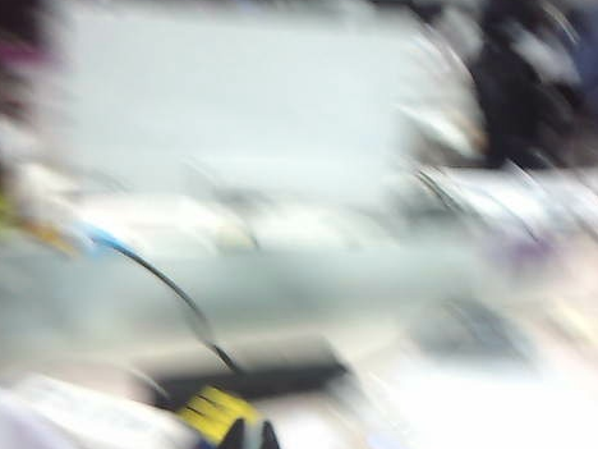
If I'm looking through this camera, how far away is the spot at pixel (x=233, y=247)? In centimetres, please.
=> Somewhere near 77.6 centimetres.
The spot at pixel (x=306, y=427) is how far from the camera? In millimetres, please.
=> The spot at pixel (x=306, y=427) sits about 682 millimetres away.
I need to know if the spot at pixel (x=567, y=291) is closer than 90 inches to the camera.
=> Yes.
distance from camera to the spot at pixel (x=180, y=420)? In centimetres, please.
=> I'd say 65.9 centimetres.
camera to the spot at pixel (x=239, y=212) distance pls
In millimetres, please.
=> The spot at pixel (x=239, y=212) sits about 938 millimetres away.
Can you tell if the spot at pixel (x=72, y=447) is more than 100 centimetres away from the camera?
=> No.
